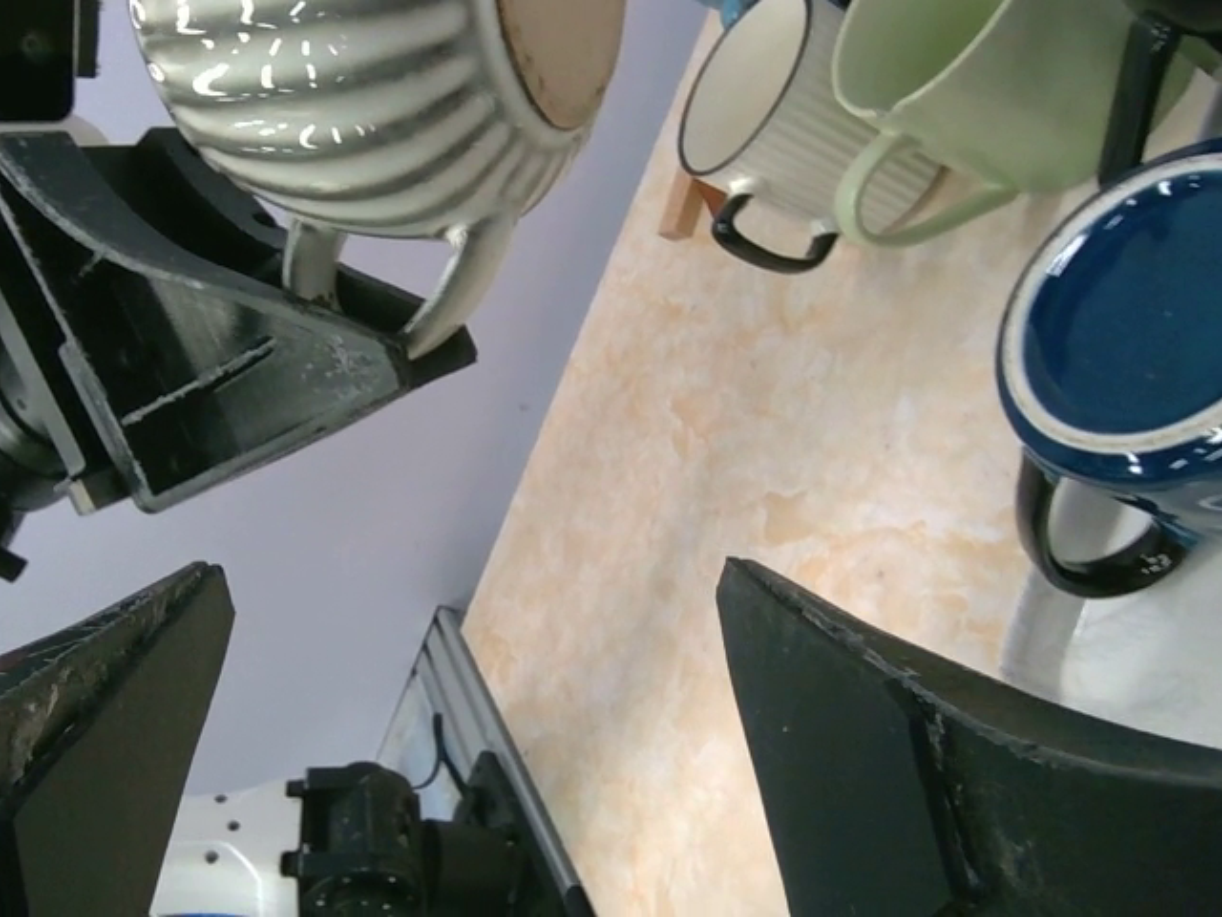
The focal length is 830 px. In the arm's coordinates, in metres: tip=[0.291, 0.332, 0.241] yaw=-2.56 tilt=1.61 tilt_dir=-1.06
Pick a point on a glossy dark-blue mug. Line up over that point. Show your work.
Glossy dark-blue mug: at (1150, 354)
Spot straight below the gripper: (1199, 813)
Offset right in the picture: about 0.078 m (measured parallel to the ground, though from here the point appears left of the landing spot)
Offset up in the picture: about 0.057 m
Picture right, in the arm's axes = (cos(yaw), sin(yaw)) = (cos(-2.56), sin(-2.56)) = (-0.836, -0.549)
Picture up, in the arm's axes = (-sin(yaw), cos(yaw)) = (0.549, -0.836)
Move = offset right * picture right + offset up * picture up = 0.078 * (-0.836, -0.549) + 0.057 * (0.549, -0.836) = (-0.034, -0.090) m
Goal = tip + move = (0.291, 0.332) + (-0.034, -0.090) = (0.257, 0.242) m
Distance to move = sqrt((-0.034)^2 + (-0.090)^2) = 0.096 m
Lined up to begin with (within 0.02 m)? 0.096 >= 0.02, so no
